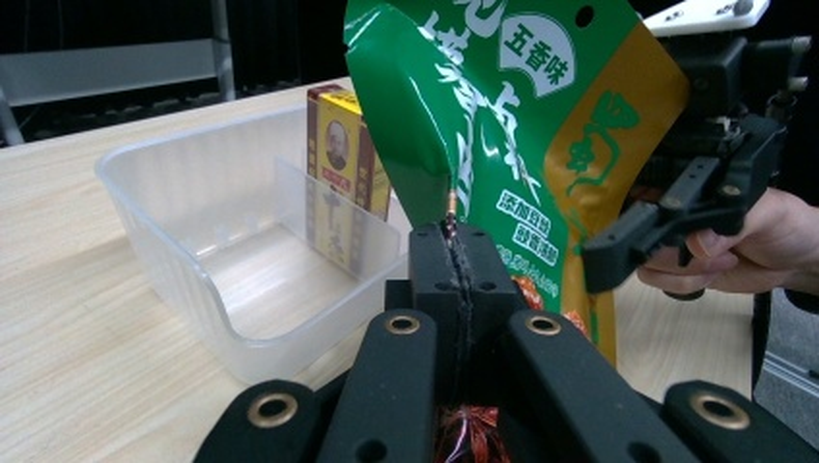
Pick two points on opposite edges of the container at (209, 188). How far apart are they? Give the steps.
Real size ≈ 16.3 cm
Edge pixels: (180, 134), (339, 340)
Apparent size = sqrt((339 - 180)^2 + (340 - 134)^2) = 260 px
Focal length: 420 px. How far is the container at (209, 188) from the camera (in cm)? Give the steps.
Distance = focal length * real size / apparent size = 420 * 16.3 / 260 = 26.3 cm
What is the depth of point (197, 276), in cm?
17.6
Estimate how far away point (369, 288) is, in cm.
24.2
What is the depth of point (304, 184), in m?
0.301
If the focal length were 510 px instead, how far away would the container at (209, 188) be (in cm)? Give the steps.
Distance = focal length * real size / apparent size = 510 * 16.3 / 260 = 32.0 cm
